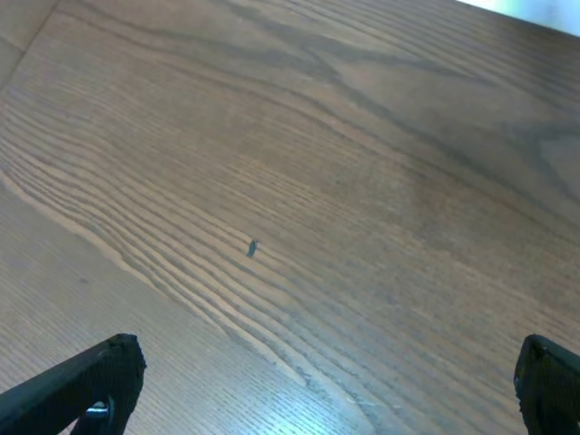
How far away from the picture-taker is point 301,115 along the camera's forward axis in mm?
358

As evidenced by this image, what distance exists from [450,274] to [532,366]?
221 millimetres

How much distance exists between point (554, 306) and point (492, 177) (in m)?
0.107

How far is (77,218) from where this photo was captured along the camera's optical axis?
39.9cm

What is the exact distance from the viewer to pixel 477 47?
32.7 cm

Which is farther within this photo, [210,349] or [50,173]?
[50,173]

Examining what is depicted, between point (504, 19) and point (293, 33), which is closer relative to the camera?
point (504, 19)

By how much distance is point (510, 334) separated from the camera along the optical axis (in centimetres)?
27.2

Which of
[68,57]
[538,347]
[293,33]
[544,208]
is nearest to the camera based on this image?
[538,347]

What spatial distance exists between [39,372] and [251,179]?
0.261m

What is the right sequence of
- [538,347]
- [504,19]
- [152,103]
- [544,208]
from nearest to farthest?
[538,347] < [544,208] < [504,19] < [152,103]

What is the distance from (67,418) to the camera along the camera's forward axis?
2.89 inches

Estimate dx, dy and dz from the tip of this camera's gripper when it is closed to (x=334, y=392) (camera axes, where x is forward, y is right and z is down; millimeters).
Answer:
(202, 27, 100)

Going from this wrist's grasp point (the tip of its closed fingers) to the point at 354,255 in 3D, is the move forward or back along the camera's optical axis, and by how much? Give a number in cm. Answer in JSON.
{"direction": "forward", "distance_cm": 22.2}

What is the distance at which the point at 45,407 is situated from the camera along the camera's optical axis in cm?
6.8

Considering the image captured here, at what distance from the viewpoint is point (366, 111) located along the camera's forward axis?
342 millimetres

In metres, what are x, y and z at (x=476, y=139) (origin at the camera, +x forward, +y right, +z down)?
(0.310, 0.153, -0.064)

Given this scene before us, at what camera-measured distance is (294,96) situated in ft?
1.197

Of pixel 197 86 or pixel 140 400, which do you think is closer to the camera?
pixel 140 400

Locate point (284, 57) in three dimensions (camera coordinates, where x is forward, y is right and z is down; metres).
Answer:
(0.377, -0.004, -0.153)

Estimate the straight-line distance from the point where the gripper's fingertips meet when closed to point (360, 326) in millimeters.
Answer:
220

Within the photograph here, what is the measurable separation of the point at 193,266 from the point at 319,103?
18.4 cm

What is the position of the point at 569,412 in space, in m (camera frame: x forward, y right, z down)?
(0.071, 0.055, 0.038)

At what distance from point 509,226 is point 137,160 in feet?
1.119

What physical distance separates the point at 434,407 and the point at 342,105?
0.841 feet

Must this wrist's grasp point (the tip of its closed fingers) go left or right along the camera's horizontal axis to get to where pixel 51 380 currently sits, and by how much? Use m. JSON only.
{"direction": "left", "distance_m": 0.049}

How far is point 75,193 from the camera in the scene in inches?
16.02
